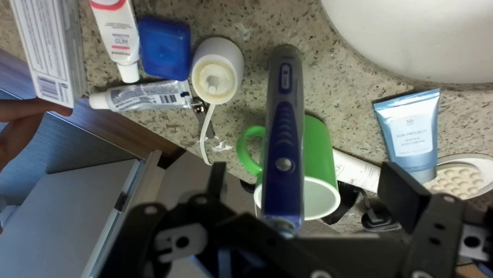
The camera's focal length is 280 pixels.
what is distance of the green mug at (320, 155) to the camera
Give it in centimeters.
25.5 centimeters
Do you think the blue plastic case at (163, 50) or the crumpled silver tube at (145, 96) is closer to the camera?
the blue plastic case
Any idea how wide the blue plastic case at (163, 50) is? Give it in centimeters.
4.2 centimeters
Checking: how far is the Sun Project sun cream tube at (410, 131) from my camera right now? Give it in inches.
11.1 inches
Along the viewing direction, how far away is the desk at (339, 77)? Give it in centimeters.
25.8 centimeters
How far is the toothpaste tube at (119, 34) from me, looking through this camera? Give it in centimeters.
23.6 centimeters
